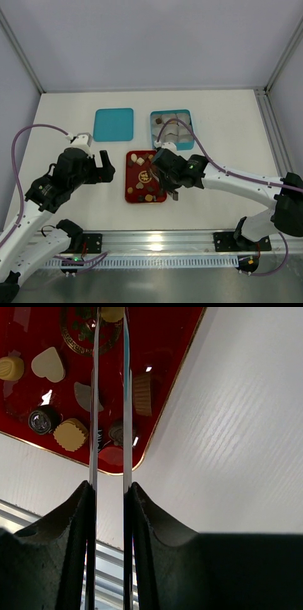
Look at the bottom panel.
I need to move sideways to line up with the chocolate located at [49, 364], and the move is 6 cm left.
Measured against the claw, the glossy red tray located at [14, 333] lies left.
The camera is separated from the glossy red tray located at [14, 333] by 22 cm.
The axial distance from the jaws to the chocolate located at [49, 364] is 12 cm.
